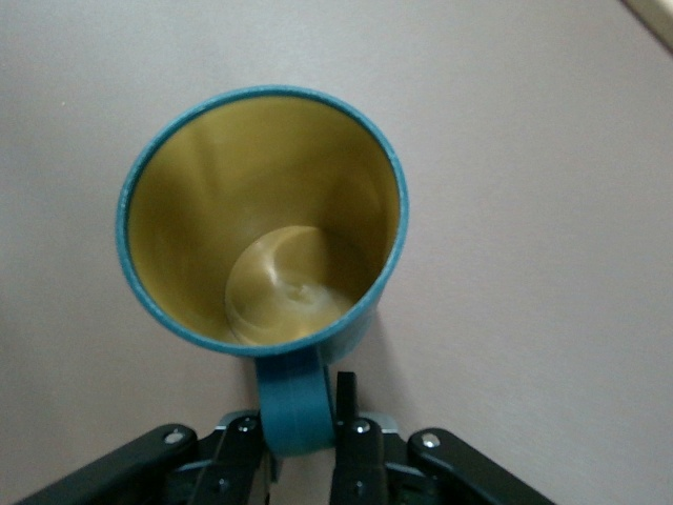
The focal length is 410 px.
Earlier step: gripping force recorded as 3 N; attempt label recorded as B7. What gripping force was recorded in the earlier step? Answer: 3 N
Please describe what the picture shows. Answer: The picture shows a blue mug with a yellowish interior above a plain greyish surface, with its handle between the black jaws of a gripper.
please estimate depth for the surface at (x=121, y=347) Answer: ~0.225 metres
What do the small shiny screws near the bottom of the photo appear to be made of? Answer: The screws appear to be made of metal.
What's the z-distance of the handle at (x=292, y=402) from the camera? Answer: ~0.110 metres
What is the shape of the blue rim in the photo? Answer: The blue rim is round.
